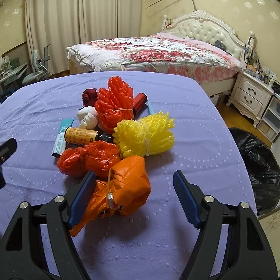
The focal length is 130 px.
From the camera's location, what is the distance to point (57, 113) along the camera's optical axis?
24.1 centimetres

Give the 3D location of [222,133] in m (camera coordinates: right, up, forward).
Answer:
(0.153, 0.013, 0.211)

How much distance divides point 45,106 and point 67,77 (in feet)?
0.623

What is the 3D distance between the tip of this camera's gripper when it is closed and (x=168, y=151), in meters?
0.073

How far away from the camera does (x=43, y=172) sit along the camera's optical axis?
5.86 inches

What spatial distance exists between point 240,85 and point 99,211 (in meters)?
1.874

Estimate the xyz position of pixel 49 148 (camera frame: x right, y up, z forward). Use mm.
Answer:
(-145, -13, 178)

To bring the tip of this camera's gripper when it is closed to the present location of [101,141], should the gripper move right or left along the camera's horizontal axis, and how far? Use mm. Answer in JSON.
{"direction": "left", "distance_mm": 37}

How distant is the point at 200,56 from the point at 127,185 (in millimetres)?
1094

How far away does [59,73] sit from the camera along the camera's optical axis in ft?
7.102

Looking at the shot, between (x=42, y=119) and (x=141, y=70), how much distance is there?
0.508 meters

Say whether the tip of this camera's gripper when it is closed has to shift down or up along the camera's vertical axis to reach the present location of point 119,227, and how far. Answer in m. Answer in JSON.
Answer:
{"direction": "down", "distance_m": 0.055}

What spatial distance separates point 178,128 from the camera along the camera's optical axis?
216 millimetres

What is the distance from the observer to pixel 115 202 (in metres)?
0.088

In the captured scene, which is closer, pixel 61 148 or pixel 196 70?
pixel 61 148

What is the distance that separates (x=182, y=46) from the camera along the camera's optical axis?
3.782 feet

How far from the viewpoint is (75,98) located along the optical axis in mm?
281

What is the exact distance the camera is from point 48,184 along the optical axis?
5.44 inches

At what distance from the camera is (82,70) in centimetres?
76.3

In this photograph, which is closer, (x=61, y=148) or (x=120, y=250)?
(x=120, y=250)

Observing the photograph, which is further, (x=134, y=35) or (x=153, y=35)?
(x=134, y=35)

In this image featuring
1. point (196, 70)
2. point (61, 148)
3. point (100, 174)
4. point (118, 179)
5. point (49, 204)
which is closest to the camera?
point (49, 204)

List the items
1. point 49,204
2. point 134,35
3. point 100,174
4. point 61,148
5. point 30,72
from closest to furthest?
point 49,204, point 100,174, point 61,148, point 30,72, point 134,35

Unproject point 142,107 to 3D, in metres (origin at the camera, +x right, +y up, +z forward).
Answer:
(0.006, 0.062, 0.253)

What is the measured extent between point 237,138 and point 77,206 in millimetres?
457

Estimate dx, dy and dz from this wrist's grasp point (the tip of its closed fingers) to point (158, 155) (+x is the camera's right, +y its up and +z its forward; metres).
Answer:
(0.029, 0.015, 0.049)

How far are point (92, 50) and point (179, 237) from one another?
1.020 meters
